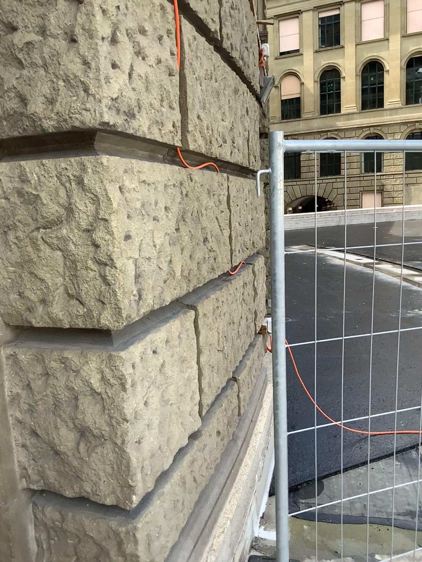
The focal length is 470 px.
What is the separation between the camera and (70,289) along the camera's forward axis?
4.06 ft

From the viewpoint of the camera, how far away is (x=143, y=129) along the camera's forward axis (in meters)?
1.33

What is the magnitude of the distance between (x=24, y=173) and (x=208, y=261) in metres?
0.89

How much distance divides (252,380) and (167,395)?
54.1 inches

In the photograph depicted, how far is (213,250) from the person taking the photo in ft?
6.59

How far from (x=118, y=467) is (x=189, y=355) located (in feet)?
1.67

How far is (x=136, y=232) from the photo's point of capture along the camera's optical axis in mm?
1299

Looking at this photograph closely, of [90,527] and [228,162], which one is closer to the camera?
[90,527]

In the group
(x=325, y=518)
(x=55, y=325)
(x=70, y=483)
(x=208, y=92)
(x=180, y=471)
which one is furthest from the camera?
(x=325, y=518)

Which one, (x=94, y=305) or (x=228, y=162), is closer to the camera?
(x=94, y=305)

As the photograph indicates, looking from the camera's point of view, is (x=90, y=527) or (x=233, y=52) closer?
(x=90, y=527)

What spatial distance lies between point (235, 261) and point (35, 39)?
4.81 ft

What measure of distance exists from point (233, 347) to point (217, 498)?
2.27 ft

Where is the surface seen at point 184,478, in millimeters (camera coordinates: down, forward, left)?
(702, 1646, 96)

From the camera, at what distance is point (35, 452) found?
4.52 feet

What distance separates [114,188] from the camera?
1.19 m

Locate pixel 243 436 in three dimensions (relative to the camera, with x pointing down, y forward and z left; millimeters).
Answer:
(848, 2516, -173)

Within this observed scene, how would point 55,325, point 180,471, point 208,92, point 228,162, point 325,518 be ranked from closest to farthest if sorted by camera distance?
point 55,325 → point 180,471 → point 208,92 → point 228,162 → point 325,518

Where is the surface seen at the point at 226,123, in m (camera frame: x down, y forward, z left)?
(-0.76, 2.27, -0.07)

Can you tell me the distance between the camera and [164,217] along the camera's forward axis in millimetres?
1488

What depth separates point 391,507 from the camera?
2564mm

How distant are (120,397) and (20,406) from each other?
34cm

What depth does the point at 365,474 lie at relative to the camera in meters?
2.83
